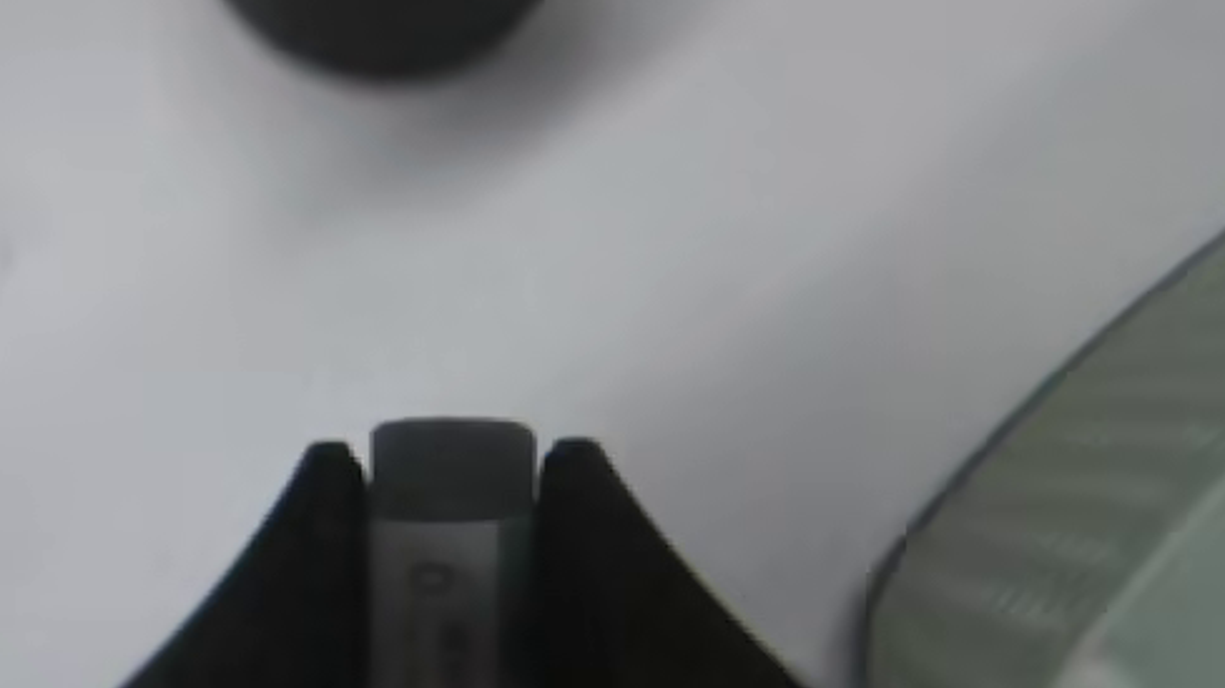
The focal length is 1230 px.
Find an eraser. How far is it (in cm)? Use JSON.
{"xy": [453, 661], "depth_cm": 10.8}
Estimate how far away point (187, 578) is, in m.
0.230
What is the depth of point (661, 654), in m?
0.082
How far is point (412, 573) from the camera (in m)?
0.106
